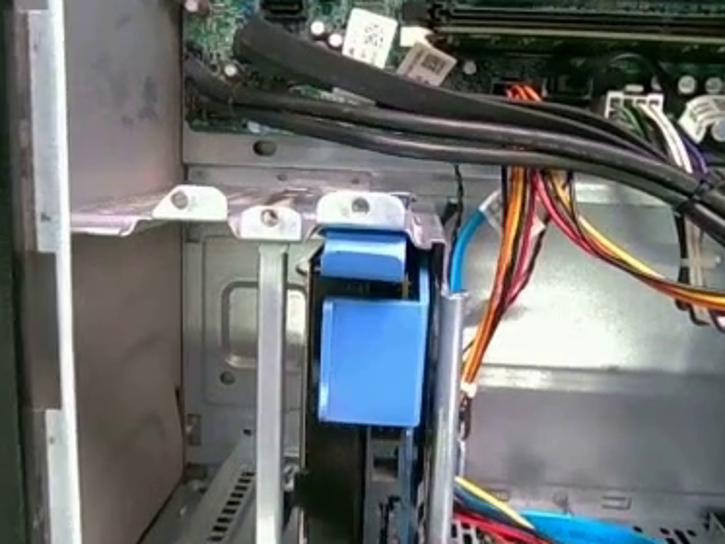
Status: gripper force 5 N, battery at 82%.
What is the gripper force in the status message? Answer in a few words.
5 N

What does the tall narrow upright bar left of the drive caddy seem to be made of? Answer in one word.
Metal

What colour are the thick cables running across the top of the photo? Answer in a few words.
They are black.

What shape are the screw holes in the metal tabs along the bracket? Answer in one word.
Round

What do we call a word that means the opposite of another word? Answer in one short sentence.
It is called an antonym.

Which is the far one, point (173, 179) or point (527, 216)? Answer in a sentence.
Comparing how far point (173, 179) and point (527, 216) are from the camera, the farther is point (173, 179).

